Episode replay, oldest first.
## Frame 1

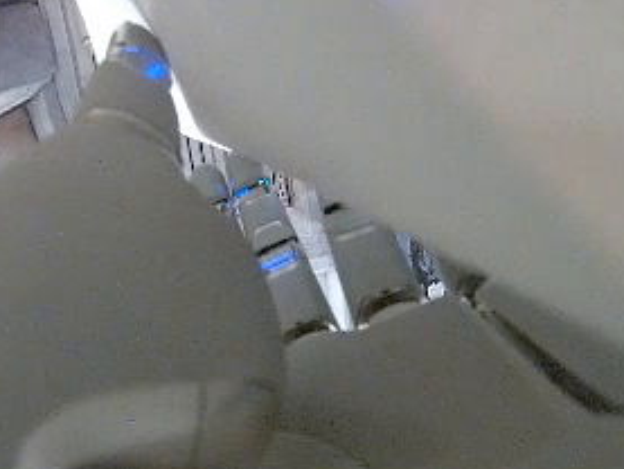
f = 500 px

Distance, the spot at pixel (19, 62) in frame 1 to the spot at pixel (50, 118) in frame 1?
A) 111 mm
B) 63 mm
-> B)
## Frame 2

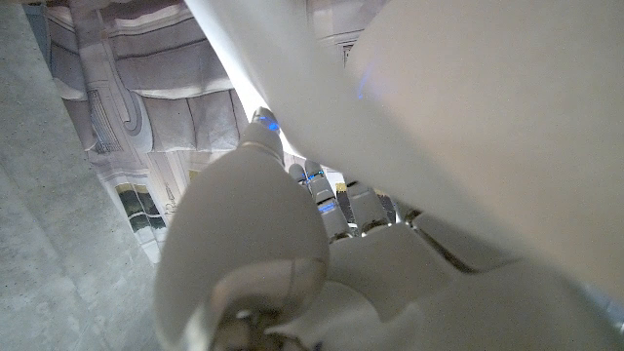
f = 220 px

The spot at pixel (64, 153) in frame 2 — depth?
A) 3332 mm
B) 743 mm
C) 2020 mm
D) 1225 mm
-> B)
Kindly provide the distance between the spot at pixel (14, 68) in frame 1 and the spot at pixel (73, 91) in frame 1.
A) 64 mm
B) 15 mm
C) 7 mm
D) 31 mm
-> A)
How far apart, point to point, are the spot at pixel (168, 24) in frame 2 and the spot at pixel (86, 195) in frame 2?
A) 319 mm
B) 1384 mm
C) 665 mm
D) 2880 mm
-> C)
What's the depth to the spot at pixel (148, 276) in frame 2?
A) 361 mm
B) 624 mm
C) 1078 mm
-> C)
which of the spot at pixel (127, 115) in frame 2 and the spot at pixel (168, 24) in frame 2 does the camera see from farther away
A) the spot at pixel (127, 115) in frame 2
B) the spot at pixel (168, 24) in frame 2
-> A)
